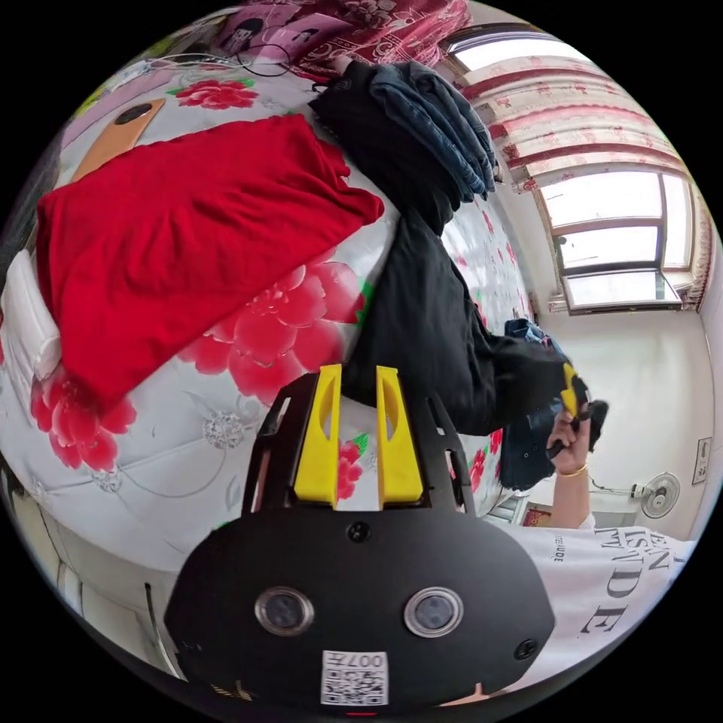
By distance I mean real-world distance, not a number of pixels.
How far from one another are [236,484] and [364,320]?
0.218m

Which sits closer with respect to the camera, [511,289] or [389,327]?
[389,327]

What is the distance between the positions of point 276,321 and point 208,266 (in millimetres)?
77

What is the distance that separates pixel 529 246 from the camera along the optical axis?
134.5 cm

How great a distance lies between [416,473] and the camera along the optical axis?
6.7 centimetres

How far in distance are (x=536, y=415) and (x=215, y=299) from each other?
0.969m

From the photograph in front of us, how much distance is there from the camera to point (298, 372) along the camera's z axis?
0.196 m

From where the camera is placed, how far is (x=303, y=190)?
17.1cm

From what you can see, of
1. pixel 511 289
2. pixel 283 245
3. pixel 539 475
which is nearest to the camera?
pixel 283 245

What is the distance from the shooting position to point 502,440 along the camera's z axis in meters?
0.689

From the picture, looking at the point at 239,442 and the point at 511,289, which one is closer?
the point at 239,442

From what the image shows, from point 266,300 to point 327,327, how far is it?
69mm

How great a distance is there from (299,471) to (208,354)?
0.138 m

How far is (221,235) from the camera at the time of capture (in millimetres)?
128

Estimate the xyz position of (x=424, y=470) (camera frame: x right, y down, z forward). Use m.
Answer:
(0.021, 0.036, 0.068)

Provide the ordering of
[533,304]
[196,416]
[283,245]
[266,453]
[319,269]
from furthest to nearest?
[533,304], [319,269], [283,245], [196,416], [266,453]

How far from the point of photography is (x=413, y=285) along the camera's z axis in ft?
0.906

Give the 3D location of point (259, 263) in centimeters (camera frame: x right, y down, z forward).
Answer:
(-9.1, -8.9, 15.5)

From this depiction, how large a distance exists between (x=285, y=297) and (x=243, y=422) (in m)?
0.120

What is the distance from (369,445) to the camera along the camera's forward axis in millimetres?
252

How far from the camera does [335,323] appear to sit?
224 mm

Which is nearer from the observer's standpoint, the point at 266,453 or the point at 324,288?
the point at 266,453

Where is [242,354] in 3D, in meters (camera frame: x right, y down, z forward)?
(-0.105, -0.011, 0.162)
